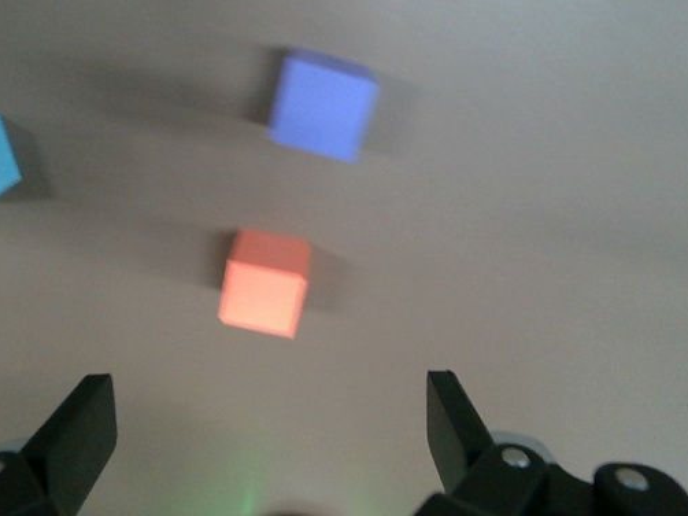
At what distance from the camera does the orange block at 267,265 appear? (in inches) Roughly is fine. The orange block at 267,265 sits about 17 in away.
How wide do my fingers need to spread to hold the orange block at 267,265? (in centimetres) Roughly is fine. Close to 7 cm.
